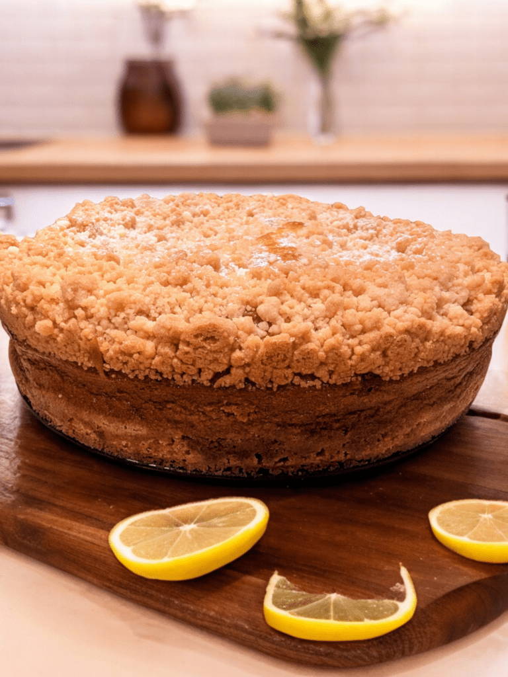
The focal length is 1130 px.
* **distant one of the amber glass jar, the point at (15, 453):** amber glass jar
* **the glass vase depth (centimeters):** 262
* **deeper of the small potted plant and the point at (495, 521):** small potted plant
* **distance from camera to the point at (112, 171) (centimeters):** 221
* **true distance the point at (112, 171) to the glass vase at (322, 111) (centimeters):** 63
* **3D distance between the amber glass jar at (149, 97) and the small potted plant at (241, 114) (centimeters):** 29
